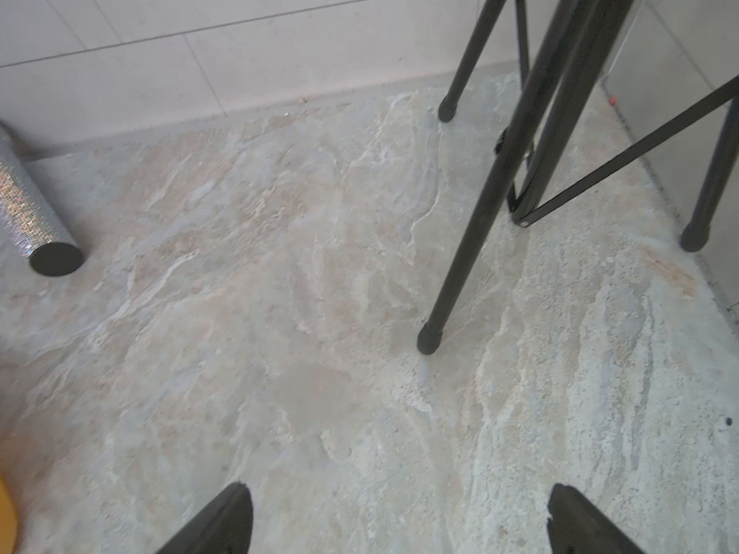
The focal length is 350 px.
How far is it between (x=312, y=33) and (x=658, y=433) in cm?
49.0

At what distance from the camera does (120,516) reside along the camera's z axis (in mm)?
265

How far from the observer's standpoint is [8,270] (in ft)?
1.26

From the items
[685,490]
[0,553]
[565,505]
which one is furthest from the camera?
[0,553]

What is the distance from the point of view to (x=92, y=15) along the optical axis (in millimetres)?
380

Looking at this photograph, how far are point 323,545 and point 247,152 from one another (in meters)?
0.37

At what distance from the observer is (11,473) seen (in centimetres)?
29.1

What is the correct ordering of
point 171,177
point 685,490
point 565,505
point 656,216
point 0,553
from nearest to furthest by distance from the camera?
point 565,505
point 685,490
point 0,553
point 656,216
point 171,177

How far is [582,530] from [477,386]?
0.20 metres

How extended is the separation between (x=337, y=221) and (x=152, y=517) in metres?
0.27

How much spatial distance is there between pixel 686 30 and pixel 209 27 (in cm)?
49.0

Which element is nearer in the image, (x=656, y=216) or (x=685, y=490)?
(x=685, y=490)

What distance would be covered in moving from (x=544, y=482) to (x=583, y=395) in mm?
70

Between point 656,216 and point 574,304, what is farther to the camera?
point 656,216

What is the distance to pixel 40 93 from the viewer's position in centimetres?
43.0

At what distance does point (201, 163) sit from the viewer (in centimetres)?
41.8

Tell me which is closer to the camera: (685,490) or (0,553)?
(685,490)

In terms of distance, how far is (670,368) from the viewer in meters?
0.25

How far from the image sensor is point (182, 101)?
1.489 feet

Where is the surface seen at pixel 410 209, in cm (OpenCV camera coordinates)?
(4.2, -6.2, 35.1)

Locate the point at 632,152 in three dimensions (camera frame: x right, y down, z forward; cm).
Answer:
(18.4, -8.0, 23.1)

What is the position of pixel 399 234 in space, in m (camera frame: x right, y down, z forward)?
(0.030, -0.037, 0.339)

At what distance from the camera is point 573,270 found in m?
0.30
